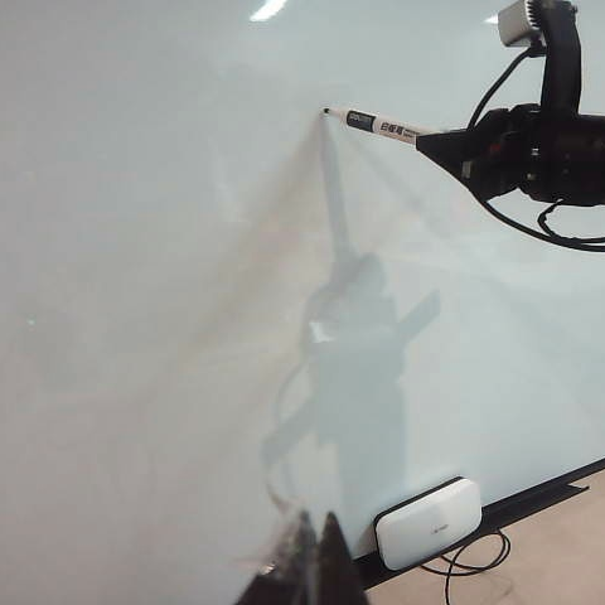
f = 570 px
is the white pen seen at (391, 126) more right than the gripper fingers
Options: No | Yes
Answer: Yes
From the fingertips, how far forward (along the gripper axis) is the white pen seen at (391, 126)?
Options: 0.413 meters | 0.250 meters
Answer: 0.413 meters
